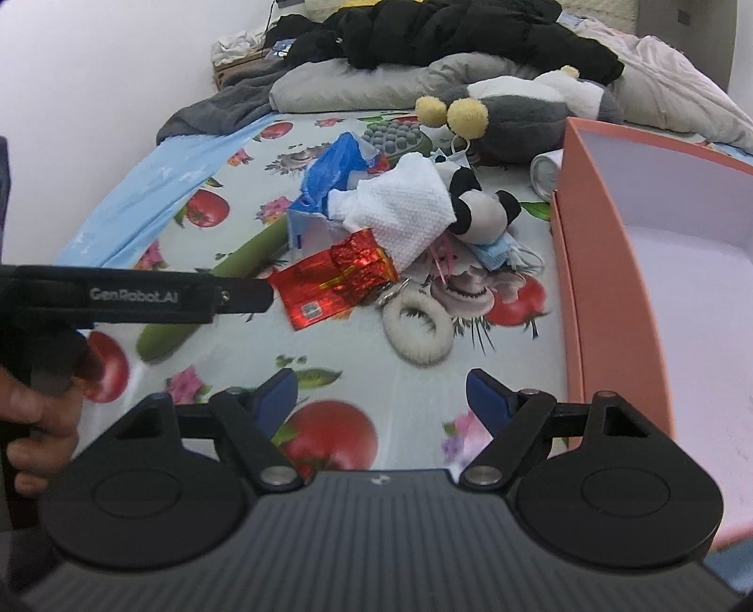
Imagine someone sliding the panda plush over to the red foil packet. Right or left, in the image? Left.
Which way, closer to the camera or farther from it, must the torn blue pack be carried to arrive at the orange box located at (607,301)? Closer.
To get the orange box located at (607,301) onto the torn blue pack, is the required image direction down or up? Up.
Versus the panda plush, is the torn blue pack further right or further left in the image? Left.
